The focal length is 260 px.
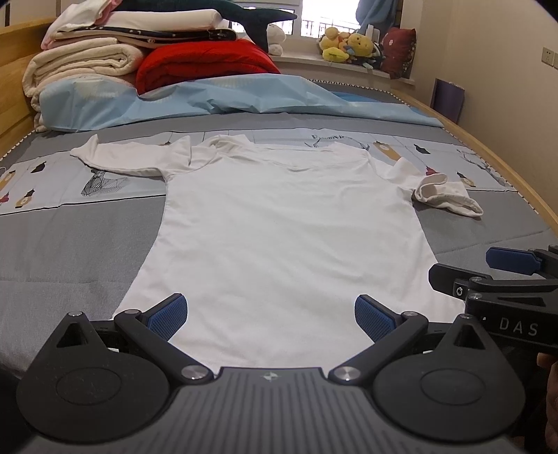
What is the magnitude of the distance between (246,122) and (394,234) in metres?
0.58

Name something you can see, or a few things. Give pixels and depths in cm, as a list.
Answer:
- white T-shirt [286,224]: 41.4 cm
- bed [70,245]: 35.2 cm
- rumpled blue sheet [226,101]: 81.8 cm

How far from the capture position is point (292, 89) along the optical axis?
2.756ft

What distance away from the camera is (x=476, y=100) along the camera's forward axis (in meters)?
1.05

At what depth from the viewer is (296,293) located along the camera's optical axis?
31.8cm

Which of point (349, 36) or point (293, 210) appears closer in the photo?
point (293, 210)

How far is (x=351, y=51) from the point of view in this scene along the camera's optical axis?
1.30 m

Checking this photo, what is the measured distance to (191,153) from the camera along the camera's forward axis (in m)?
0.58

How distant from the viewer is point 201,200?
44.8 cm

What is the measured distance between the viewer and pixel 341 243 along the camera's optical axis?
1.275 ft

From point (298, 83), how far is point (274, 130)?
0.29m

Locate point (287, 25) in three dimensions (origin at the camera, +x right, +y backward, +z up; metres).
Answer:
(0.134, -1.779, 1.868)

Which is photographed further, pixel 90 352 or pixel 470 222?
pixel 470 222

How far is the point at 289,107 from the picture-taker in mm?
845

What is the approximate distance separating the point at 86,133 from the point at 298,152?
2.583ft

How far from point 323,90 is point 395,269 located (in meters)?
0.83

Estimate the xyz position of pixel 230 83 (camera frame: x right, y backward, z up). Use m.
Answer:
(-0.156, -0.830, 0.546)

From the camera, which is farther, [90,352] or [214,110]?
[214,110]
